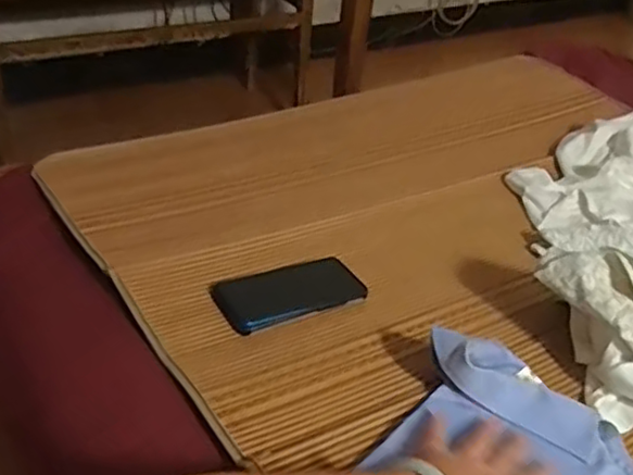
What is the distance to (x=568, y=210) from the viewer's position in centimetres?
96.0

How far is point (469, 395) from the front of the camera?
0.623 metres

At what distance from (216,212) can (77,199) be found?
181 millimetres

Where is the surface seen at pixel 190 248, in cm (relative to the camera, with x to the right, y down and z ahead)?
(-14.8, 1.4, 80.3)

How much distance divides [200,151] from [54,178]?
21.0 cm

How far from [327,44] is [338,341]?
1852 millimetres

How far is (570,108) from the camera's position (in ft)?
4.240

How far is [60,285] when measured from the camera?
30.60 inches

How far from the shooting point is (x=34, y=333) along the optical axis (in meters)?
0.804

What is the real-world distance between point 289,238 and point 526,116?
60.3 cm

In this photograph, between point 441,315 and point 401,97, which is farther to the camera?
point 401,97

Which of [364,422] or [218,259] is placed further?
[218,259]

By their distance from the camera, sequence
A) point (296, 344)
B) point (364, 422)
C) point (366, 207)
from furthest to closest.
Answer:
point (366, 207)
point (296, 344)
point (364, 422)

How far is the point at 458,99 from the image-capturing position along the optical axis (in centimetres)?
124.4

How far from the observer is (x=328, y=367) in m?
0.674

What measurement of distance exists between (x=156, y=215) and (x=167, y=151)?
171mm

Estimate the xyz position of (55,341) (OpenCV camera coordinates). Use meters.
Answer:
(-0.311, 0.125, 0.804)

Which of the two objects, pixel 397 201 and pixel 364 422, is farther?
pixel 397 201

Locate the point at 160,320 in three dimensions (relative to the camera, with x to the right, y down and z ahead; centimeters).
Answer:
(-16.0, 8.5, 69.4)

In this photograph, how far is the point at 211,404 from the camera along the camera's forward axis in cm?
60.8

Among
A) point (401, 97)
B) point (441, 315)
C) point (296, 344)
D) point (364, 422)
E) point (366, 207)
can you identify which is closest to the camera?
point (364, 422)

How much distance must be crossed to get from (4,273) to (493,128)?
80.6 centimetres

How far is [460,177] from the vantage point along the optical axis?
1.051m
